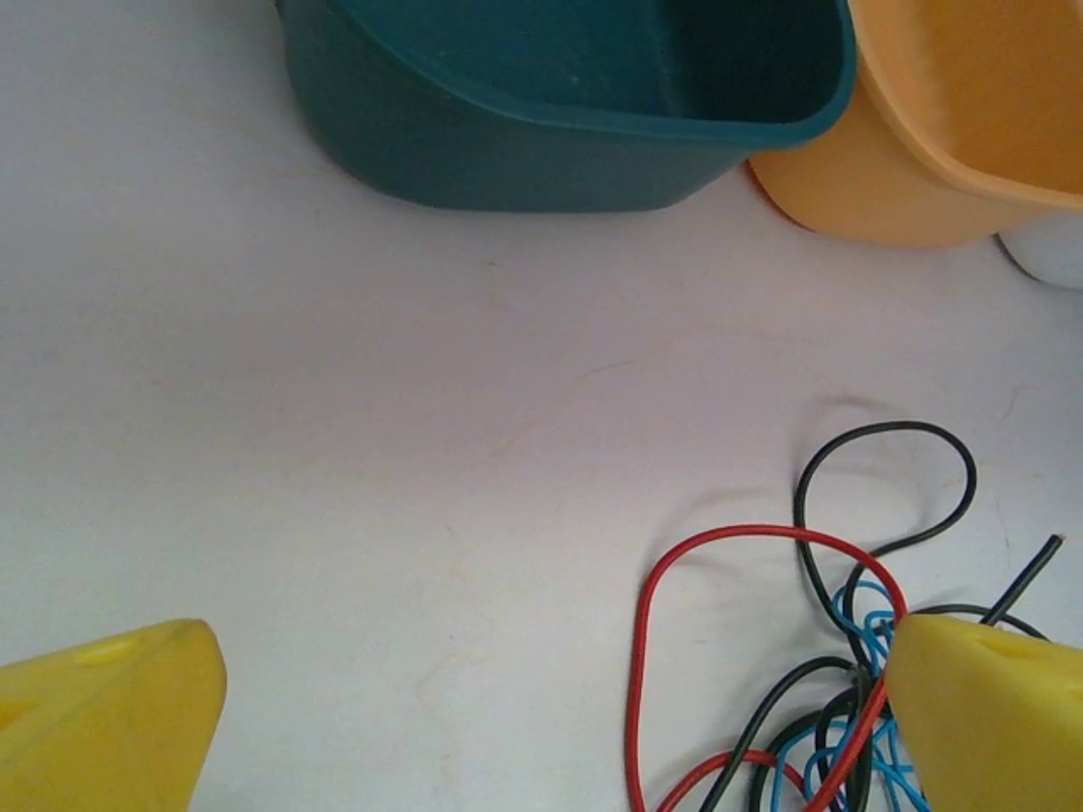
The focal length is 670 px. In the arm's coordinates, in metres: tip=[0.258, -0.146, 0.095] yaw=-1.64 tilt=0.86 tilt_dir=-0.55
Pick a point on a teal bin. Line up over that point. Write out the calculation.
Teal bin: at (491, 105)
Where the gripper would land: (397, 633)
Error right in the picture ≈ -0.006 m (measured in the arm's xy plane; from this camera angle, the point appears right of the landing spot)
Error up in the picture ≈ 0.102 m
Picture right, in the arm's axes = (cos(yaw), sin(yaw)) = (cos(-1.64), sin(-1.64)) = (-0.069, -0.998)
Picture up, in the arm's axes = (-sin(yaw), cos(yaw)) = (0.998, -0.069)
Move = error right × picture right + error up × picture up = -0.006 × (-0.069, -0.998) + 0.102 × (0.998, -0.069) = (0.102, -0.001) m
Goal = tip + move = (0.258, -0.146) + (0.102, -0.001) = (0.360, -0.147) m
Length of the move = √(0.102² + (-0.001)²) = 0.102 m
Lined up before the move (within 0.02 m)? 0.102 ≥ 0.02, so no
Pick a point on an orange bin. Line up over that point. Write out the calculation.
Orange bin: at (987, 151)
Where the gripper would land: (397, 633)
Error right in the picture ≈ 0.257 m
Error up in the picture ≈ 0.207 m
Picture right, in the arm's axes = (cos(yaw), sin(yaw)) = (cos(-1.64), sin(-1.64)) = (-0.069, -0.998)
Picture up, in the arm's axes = (-sin(yaw), cos(yaw)) = (0.998, -0.069)
Move = error right × picture right + error up × picture up = 0.257 × (-0.069, -0.998) + 0.207 × (0.998, -0.069) = (0.189, -0.271) m
Goal = tip + move = (0.258, -0.146) + (0.189, -0.271) = (0.447, -0.417) m
Length of the move = √(0.189² + (-0.271)²) = 0.330 m
Lined up before the move (within 0.02 m)? 0.330 ≥ 0.02, so no
